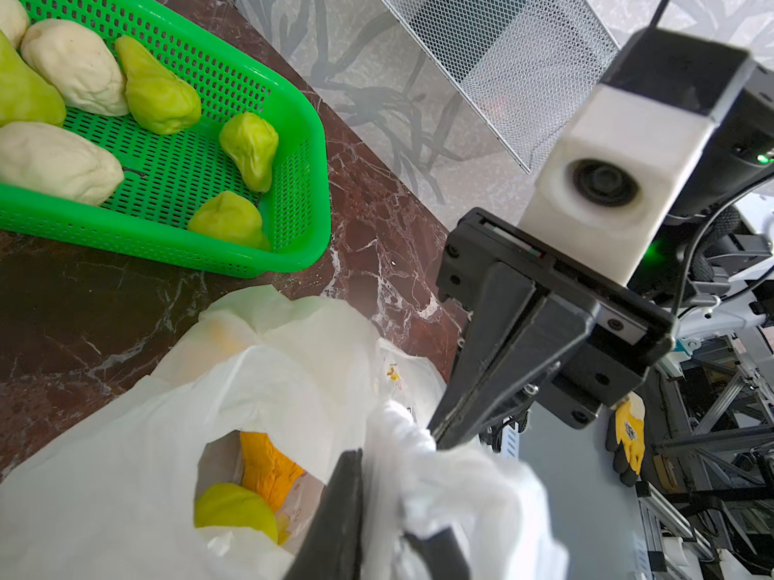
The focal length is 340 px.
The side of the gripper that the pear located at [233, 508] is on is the left.
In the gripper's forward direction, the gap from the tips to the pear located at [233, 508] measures 83 mm.
